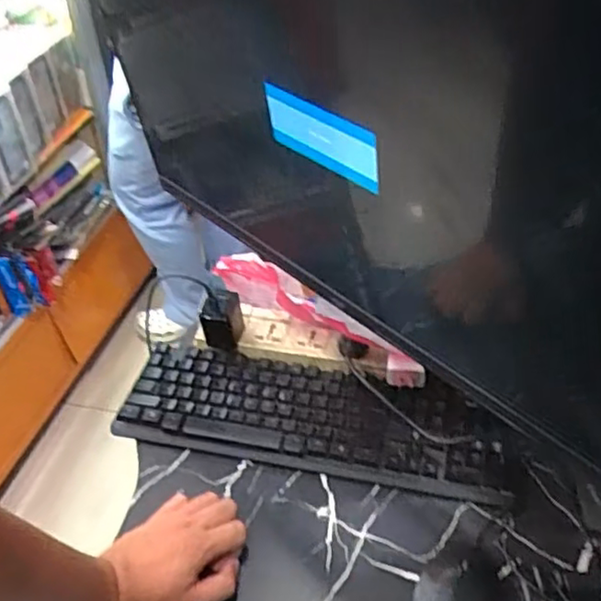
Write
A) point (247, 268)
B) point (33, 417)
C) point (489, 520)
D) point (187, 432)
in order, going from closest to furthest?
point (489, 520), point (187, 432), point (247, 268), point (33, 417)

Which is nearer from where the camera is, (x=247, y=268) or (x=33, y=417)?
(x=247, y=268)

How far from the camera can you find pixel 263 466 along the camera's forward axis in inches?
26.06

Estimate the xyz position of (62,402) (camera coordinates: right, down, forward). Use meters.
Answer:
(-0.661, 0.290, 1.841)

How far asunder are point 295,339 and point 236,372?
0.257ft

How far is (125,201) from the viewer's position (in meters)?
1.73

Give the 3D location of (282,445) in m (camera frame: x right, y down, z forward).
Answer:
(-0.018, 0.150, 0.658)

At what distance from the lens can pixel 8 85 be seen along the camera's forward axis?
4.725ft

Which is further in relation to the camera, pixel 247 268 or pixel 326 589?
pixel 247 268

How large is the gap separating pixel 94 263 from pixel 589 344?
158.5 cm

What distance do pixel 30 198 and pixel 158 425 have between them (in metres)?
1.08

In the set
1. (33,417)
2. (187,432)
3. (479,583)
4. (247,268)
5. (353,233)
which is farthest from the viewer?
(33,417)

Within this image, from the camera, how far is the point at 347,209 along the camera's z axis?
5.062 feet

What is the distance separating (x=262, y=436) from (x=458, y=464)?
0.668 feet

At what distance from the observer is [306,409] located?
692 millimetres

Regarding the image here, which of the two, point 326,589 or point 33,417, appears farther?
point 33,417

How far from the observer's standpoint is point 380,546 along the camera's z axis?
58.8 cm

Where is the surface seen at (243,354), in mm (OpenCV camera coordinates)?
(-65, 64, 757)

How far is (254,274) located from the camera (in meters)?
0.82

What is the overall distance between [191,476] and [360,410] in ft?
0.62

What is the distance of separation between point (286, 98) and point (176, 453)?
0.41 meters

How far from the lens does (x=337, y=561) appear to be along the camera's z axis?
0.58 m

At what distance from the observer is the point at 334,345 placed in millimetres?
734
